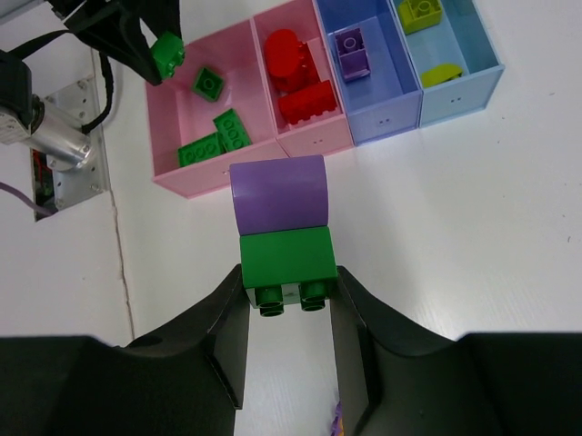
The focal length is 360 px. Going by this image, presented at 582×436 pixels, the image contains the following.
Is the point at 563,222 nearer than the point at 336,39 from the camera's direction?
Yes

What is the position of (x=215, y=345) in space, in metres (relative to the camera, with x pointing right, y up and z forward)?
(-0.017, -0.026, 0.075)

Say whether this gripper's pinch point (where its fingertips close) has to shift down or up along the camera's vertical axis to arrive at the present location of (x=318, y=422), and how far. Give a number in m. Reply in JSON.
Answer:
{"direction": "down", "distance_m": 0.184}

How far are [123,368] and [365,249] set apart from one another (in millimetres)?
363

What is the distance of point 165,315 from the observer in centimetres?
43.4

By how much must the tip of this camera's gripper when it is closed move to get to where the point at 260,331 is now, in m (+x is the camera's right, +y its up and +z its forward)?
(-0.039, -0.100, 0.252)

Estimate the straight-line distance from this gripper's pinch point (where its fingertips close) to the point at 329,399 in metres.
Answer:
0.274

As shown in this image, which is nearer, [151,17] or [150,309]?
[151,17]

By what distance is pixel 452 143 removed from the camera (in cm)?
39.3

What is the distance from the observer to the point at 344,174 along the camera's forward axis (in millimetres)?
417

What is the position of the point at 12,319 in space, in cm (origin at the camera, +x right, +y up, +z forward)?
(-39.3, -13.4, 48.8)

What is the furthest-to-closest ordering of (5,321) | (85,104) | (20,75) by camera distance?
(85,104)
(5,321)
(20,75)

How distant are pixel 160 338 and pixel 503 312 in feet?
1.177

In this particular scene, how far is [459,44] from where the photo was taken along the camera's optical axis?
408 mm

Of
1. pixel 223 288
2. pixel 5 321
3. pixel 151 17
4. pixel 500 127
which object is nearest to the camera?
pixel 223 288

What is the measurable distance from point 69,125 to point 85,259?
0.609 ft

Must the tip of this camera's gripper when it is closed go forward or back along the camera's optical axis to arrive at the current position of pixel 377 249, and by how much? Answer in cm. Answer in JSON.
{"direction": "forward", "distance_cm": 24.0}

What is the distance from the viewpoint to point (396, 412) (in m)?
0.062

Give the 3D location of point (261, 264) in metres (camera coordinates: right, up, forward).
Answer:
(-0.012, -0.014, 0.120)

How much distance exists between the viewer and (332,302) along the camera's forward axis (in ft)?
0.443

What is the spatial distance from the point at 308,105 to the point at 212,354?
1.254 feet

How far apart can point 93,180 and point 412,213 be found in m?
0.431

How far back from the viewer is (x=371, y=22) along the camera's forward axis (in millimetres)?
447

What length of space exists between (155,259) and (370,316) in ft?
1.364

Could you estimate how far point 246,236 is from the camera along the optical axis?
4.89 inches

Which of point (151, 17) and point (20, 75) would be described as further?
point (20, 75)

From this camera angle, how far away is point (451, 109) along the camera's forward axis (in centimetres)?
37.9
